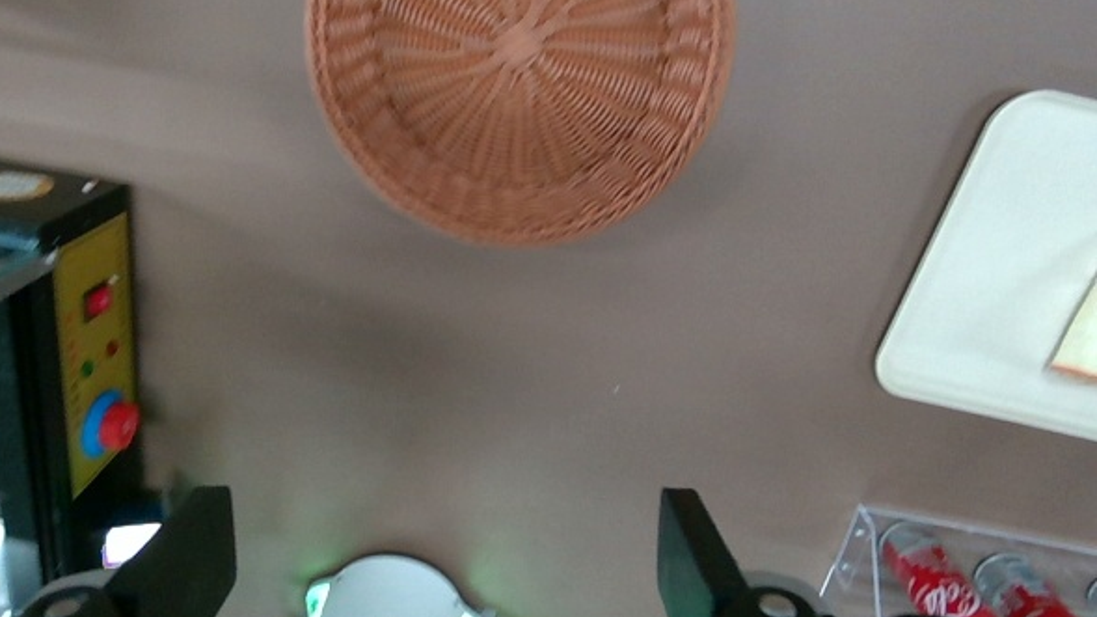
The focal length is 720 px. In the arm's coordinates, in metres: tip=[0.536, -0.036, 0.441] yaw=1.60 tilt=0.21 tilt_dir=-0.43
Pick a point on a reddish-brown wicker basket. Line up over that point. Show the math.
Reddish-brown wicker basket: pixel (520, 43)
Going straight down, the gripper lands at: (537, 143)
Error right in the picture: about -0.013 m
Error up in the picture: about 0.074 m
Picture right, in the arm's axes = (cos(yaw), sin(yaw)) = (cos(1.60), sin(1.60)) = (-0.029, 1.000)
Picture up, in the arm's axes = (-sin(yaw), cos(yaw)) = (-1.000, -0.029)
Move = error right * picture right + error up * picture up = -0.013 * (-0.029, 1.000) + 0.074 * (-1.000, -0.029) = (-0.074, -0.015) m
New position = tip + move = (0.536, -0.036) + (-0.074, -0.015) = (0.462, -0.051) m
Length of the move = sqrt((-0.074)^2 + (-0.015)^2) = 0.076 m
Lined up to begin with (within 0.02 m)? 0.076 >= 0.02, so no
